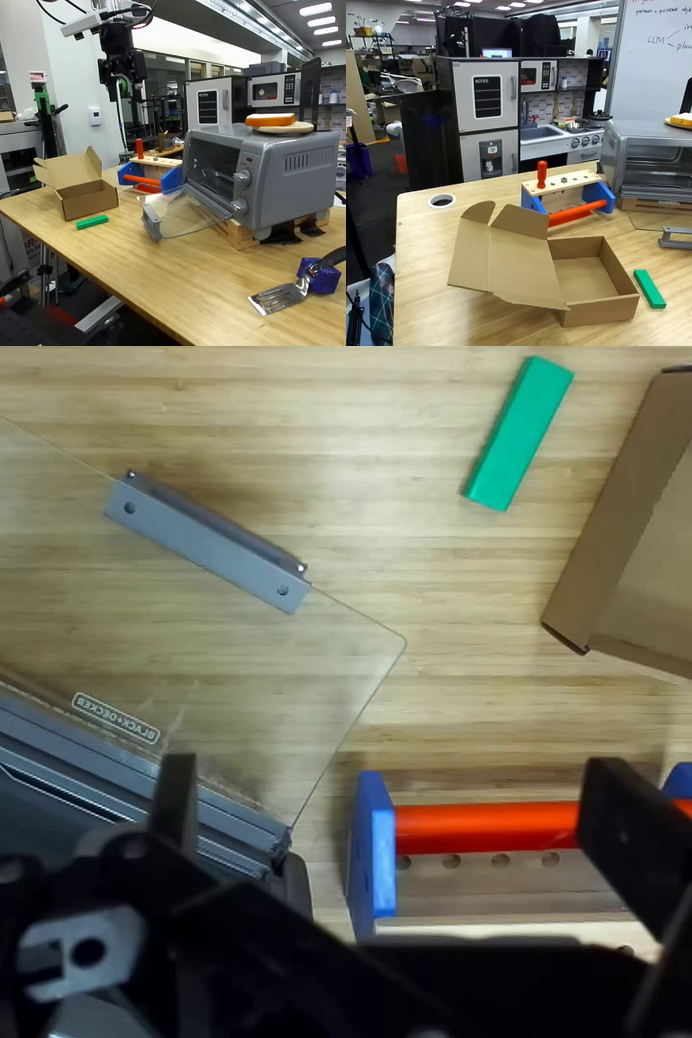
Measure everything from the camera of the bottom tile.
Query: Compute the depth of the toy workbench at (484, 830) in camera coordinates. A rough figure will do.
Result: 534 millimeters
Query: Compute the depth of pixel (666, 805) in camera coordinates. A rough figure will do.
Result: 140 millimeters
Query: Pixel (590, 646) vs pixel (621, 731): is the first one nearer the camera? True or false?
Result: True
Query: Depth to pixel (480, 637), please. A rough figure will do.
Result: 538 millimeters
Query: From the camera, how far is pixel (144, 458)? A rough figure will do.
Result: 458 millimeters
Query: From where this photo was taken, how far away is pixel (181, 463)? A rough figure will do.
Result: 462 millimeters
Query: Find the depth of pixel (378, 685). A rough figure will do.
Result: 539 millimeters
